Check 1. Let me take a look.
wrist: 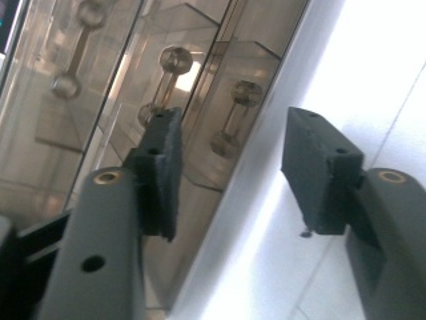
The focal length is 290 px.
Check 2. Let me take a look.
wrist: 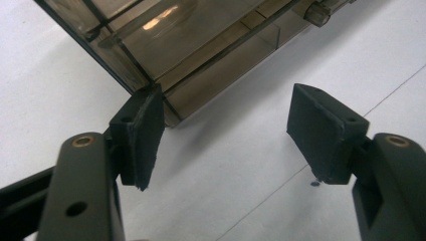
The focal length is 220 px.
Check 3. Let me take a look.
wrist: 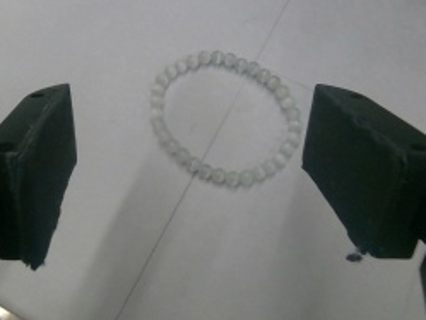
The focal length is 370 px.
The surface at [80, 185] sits 0.147 m from the camera.
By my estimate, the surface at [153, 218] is 0.147 m from the camera.
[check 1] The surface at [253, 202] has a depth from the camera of 0.136 m.
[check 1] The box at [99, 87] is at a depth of 0.110 m.
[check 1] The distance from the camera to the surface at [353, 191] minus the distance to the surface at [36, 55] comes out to -0.023 m.
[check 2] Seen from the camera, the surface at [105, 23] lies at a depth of 0.065 m.
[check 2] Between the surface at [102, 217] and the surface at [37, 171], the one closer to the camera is the surface at [102, 217].
